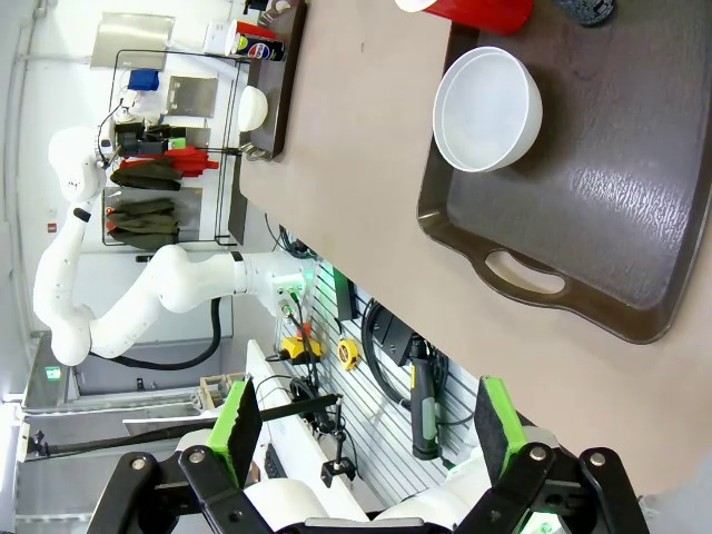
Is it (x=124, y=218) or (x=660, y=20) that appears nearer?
(x=660, y=20)

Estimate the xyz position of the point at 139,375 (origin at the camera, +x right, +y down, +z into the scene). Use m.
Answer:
(-2.448, 1.128, 3.982)

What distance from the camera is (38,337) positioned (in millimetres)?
3440

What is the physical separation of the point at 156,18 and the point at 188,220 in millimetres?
2097

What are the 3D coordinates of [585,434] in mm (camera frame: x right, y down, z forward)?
(197, 137, 288)

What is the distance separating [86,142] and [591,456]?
3.185 feet

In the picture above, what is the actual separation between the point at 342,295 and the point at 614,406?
680 mm

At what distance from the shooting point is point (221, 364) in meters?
4.558

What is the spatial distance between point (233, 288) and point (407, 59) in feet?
2.338

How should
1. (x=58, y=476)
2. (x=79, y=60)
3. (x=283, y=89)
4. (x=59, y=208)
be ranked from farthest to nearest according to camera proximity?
(x=59, y=208)
(x=79, y=60)
(x=58, y=476)
(x=283, y=89)

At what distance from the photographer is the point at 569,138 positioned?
29.4 centimetres

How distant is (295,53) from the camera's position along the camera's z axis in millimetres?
752

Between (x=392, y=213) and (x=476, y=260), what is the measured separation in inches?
7.01

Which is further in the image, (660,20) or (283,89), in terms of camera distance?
(283,89)

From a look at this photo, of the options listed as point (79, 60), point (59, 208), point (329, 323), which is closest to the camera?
point (329, 323)

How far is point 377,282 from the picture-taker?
1.799 feet

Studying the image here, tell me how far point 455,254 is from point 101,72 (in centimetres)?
392.0

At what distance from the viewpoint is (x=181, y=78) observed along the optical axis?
3.161m

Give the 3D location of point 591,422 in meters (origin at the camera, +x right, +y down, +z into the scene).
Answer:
(0.199, 0.125, 0.285)

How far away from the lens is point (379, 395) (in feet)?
2.665

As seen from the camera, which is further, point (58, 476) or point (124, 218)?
point (124, 218)

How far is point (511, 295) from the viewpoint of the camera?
0.320 m

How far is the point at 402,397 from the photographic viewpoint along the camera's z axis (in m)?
0.741
